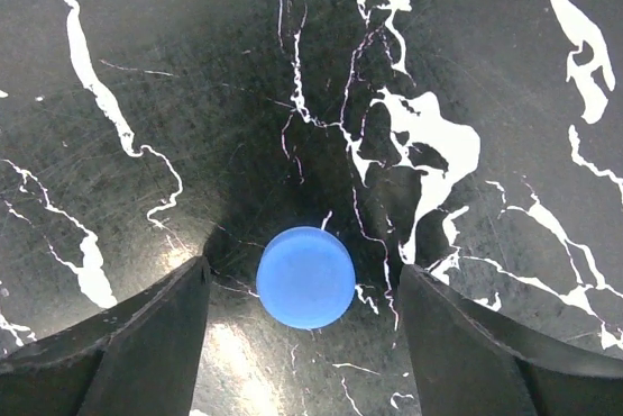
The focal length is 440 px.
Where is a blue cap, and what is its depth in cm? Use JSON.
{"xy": [304, 276], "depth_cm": 14.4}
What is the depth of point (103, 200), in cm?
15.0
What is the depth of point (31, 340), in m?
0.161
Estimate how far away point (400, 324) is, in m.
0.156
